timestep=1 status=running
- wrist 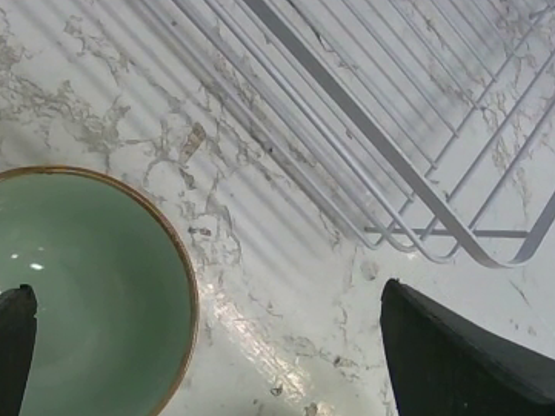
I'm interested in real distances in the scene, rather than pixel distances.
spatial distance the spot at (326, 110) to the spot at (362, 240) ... 8.4cm
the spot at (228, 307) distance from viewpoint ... 33.3cm
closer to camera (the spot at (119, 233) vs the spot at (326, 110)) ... The spot at (119, 233)
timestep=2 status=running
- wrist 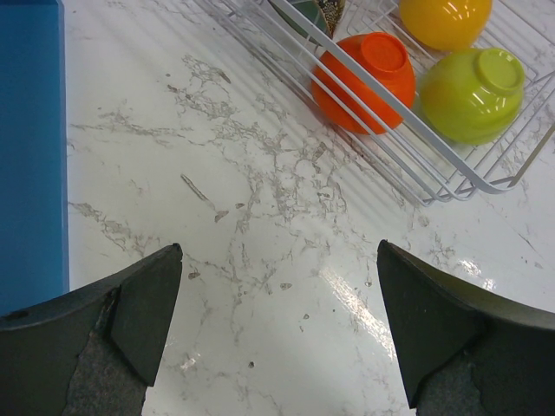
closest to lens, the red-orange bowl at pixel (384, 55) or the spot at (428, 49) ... The red-orange bowl at pixel (384, 55)
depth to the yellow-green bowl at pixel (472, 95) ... 32.9cm
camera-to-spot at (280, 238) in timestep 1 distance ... 35.5cm
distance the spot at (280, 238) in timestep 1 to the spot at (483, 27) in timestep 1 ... 23.5cm
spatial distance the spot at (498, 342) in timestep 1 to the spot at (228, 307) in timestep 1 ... 23.6cm
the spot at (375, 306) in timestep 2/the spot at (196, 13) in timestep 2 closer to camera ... The spot at (375, 306) in timestep 2
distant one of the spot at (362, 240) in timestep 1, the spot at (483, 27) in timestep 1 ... The spot at (483, 27) in timestep 1
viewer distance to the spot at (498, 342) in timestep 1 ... 10.8cm
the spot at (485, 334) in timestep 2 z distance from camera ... 7.0cm
